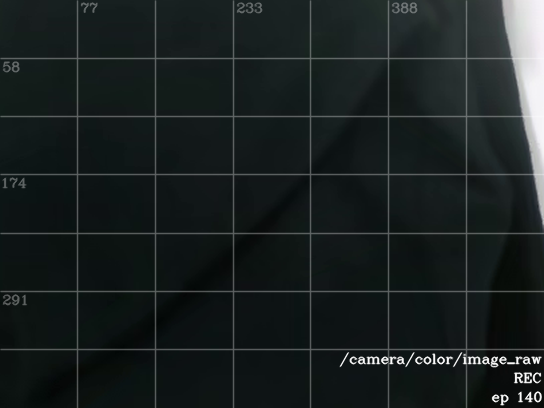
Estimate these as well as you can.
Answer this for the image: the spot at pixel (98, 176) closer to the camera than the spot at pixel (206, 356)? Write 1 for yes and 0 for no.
0
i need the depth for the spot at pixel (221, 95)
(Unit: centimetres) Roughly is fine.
28 centimeters
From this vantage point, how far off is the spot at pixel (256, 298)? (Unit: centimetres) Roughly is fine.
24 centimeters
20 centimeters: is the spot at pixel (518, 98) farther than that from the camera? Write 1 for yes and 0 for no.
1
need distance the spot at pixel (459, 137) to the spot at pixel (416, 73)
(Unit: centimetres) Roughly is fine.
3 centimeters
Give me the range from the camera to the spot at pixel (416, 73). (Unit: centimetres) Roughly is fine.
26 centimeters
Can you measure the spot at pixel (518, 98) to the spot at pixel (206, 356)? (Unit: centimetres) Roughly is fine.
12 centimeters
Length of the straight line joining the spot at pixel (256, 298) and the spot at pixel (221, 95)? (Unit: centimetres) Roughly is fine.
8 centimeters
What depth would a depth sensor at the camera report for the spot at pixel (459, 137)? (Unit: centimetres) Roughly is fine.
25 centimeters
